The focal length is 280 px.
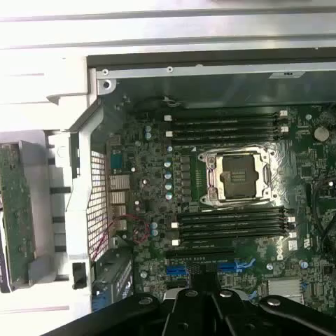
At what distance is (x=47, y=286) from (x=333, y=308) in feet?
1.262

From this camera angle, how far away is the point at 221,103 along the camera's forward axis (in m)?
0.347

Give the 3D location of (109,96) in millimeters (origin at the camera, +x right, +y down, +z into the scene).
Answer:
(-50, -61, 242)

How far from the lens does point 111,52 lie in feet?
1.278

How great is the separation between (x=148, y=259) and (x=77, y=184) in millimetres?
174

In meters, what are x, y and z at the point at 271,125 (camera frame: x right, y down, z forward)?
(0.136, -0.057, 0.353)

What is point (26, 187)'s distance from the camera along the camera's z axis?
0.359 metres

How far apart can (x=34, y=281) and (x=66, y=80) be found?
260 millimetres

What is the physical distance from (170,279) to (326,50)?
0.304 m

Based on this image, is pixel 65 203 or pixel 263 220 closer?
pixel 263 220

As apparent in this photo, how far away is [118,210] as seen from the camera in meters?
0.345

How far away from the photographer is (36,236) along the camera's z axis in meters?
0.372

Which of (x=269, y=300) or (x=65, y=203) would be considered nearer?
(x=269, y=300)

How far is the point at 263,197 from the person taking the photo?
0.350 m

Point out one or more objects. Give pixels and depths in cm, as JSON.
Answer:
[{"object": "motherboard", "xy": [301, 203], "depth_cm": 35.0}, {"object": "processor socket", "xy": [236, 176], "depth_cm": 35.3}]

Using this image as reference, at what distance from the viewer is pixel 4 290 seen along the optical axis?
0.309m

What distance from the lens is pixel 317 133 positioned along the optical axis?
348 mm

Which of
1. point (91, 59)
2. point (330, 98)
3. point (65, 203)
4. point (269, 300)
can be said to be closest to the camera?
point (269, 300)
